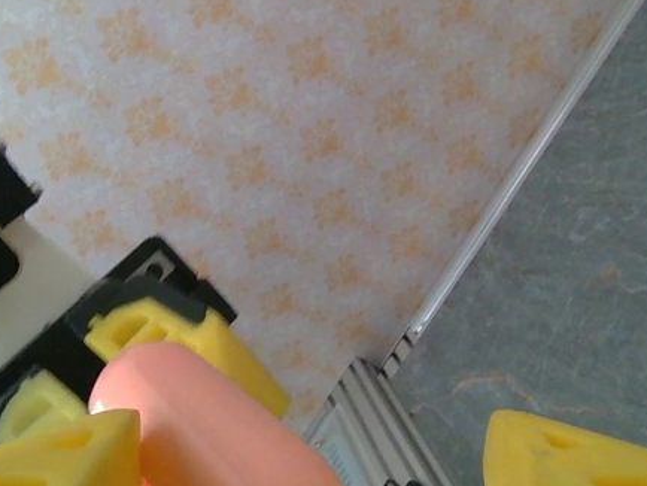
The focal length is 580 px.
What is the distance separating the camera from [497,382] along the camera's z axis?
2.061 feet

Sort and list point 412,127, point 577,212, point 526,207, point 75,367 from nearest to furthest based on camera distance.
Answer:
point 75,367 → point 577,212 → point 526,207 → point 412,127

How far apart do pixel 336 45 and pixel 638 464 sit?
62.9 centimetres

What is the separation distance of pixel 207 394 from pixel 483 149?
72.7 centimetres

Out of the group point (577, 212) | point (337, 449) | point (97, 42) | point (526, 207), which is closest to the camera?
point (97, 42)

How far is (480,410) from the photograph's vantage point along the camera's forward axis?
63.4 cm

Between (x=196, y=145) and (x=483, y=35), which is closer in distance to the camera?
(x=196, y=145)

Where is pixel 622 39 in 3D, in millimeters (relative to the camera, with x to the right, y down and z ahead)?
(338, -230, 648)

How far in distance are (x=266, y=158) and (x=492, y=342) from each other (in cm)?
33.1

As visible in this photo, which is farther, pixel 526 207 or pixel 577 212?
pixel 526 207

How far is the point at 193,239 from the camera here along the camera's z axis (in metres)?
0.70

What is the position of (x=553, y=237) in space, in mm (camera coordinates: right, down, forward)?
(249, -6, 632)

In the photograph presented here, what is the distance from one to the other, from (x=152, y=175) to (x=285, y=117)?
0.538 ft

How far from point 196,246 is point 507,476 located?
25.37 inches

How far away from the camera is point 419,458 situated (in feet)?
2.23

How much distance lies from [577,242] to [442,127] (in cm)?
22.7

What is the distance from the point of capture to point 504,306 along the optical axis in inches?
25.86

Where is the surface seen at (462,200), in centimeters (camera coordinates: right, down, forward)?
(19.0, -5.8, 79.5)

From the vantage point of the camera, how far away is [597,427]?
52.0 cm

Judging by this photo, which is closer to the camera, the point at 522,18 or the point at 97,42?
the point at 97,42

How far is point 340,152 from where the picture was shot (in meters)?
0.71

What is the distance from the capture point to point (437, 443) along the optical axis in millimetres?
668

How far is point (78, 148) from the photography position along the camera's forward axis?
61.1 cm
